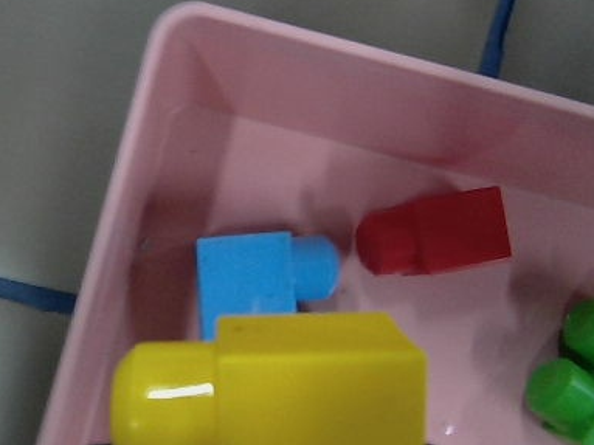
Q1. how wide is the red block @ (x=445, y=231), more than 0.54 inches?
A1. yes

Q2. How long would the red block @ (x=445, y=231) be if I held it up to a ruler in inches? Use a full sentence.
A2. At full length, the red block @ (x=445, y=231) measures close to 2.4 inches.

